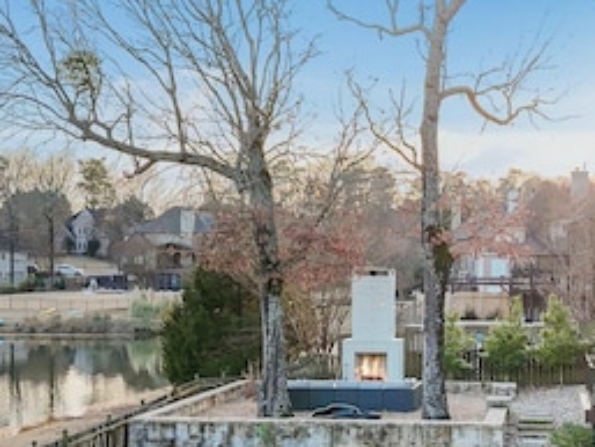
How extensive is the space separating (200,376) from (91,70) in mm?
11622

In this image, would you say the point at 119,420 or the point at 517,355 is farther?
the point at 517,355

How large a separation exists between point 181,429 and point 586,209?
30209 millimetres

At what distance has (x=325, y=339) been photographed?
35262mm

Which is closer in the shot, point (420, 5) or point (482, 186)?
point (420, 5)

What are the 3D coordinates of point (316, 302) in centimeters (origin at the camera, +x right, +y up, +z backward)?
(76, -308, -3664)

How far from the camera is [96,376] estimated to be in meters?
47.0

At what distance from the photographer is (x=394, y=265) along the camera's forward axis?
5829cm

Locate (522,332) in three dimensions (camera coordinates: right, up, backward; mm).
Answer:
(7295, -3539, -29500)

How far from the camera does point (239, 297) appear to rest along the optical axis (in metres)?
31.6

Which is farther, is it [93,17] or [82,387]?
[82,387]

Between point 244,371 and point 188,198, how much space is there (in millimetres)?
6486

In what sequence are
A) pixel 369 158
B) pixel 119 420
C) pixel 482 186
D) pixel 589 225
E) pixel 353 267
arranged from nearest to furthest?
pixel 119 420
pixel 369 158
pixel 353 267
pixel 589 225
pixel 482 186

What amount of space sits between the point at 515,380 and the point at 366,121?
10398mm

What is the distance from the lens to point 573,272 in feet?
143

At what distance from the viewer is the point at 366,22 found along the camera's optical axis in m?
23.1

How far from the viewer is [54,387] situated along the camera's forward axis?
141 ft

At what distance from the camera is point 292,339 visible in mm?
33520

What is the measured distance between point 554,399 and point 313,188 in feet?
44.3

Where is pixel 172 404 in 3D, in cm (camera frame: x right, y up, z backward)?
(-304, -450, -2373)

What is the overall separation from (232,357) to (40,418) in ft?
28.3

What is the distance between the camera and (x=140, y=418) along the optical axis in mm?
21524

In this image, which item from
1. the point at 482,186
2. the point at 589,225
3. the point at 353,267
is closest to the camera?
the point at 353,267
